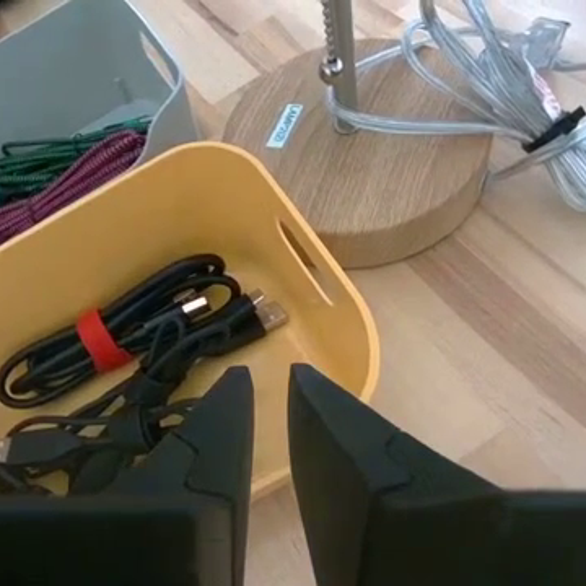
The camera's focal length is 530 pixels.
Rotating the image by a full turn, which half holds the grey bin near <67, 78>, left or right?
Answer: left
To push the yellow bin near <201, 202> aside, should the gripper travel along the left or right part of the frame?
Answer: left
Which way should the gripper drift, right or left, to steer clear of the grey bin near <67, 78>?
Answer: right
